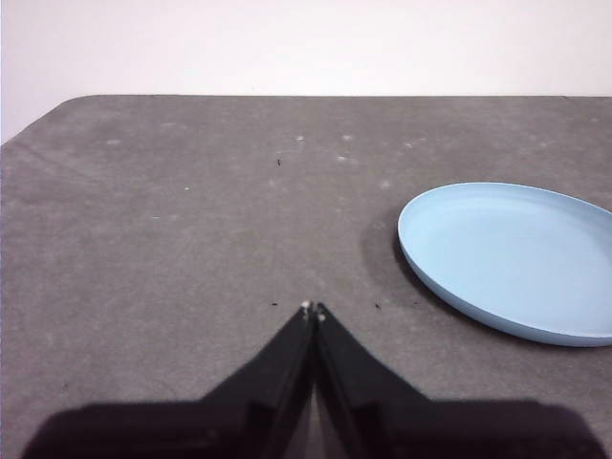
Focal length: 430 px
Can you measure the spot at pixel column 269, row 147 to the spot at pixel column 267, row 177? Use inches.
3.5 in

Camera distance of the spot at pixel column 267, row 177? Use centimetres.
47.9 cm

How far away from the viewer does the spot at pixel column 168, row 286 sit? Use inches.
12.6 in

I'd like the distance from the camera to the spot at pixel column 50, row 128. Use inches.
23.3 in

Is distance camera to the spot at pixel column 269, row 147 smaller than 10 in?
no

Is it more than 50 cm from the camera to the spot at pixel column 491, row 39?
yes

